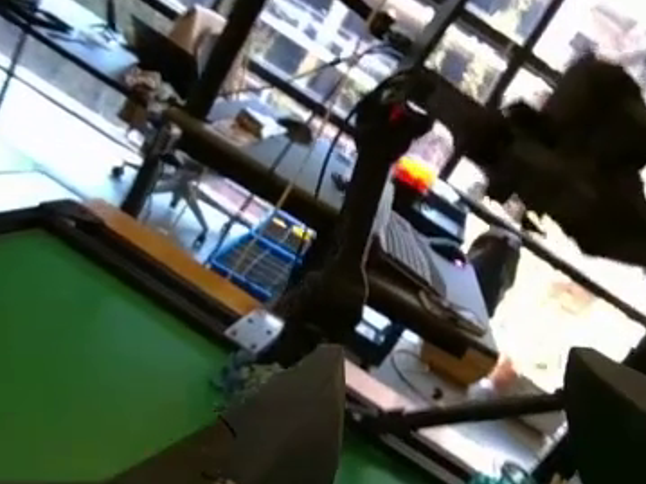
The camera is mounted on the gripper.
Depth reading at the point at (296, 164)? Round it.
~122 centimeters

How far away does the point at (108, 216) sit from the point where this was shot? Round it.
~90 centimeters

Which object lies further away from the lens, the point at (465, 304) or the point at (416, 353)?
the point at (416, 353)

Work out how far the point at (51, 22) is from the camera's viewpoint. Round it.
~221 centimeters

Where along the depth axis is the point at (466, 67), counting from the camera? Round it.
~344 centimeters

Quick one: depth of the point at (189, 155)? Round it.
~113 centimeters

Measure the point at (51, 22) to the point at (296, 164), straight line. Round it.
~146 centimeters

